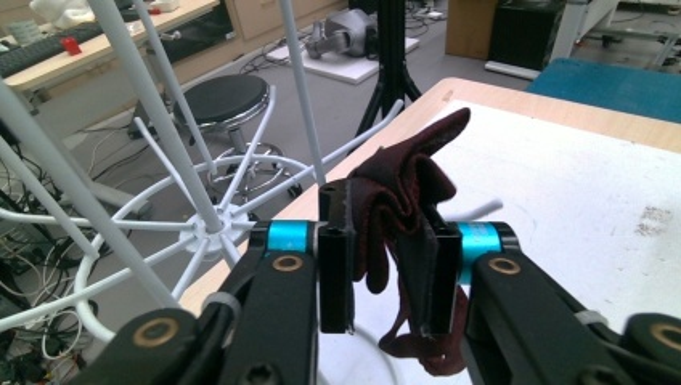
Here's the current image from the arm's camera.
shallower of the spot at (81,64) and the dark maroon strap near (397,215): the dark maroon strap near (397,215)
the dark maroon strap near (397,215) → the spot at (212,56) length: 2.78 metres
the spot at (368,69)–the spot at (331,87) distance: 0.26 metres
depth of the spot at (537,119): 0.52 metres
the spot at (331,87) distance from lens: 2.11 metres
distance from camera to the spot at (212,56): 2.51 metres
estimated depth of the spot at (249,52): 2.71 metres
